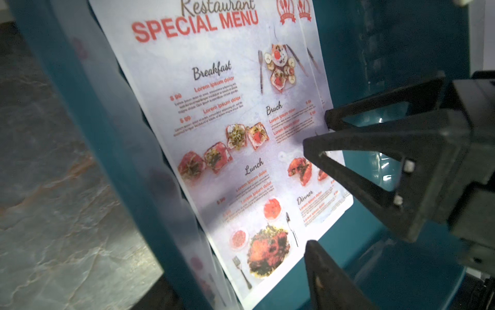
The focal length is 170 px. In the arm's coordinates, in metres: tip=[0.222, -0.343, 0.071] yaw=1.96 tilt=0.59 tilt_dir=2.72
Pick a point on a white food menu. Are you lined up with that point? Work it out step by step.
White food menu: at (219, 66)
Where the gripper would land: (226, 220)
Gap right in the image ≈ -0.005 m
Gap up in the image ≈ 0.103 m
Image right, in the arm's axes = (cos(yaw), sin(yaw)) = (cos(1.96), sin(1.96)) = (-0.379, 0.925)
Image up, in the arm's axes = (-sin(yaw), cos(yaw)) = (-0.925, -0.379)
Move = gap right × image right + gap up × image up = -0.005 × (-0.379, 0.925) + 0.103 × (-0.925, -0.379) = (-0.093, -0.044) m
Goal = tip + move = (0.222, -0.343) + (-0.093, -0.044) = (0.129, -0.387) m
Length of the move = √((-0.093)² + (-0.044)²) = 0.103 m
Lined up (within 0.02 m)? 0.103 ≥ 0.02, so no
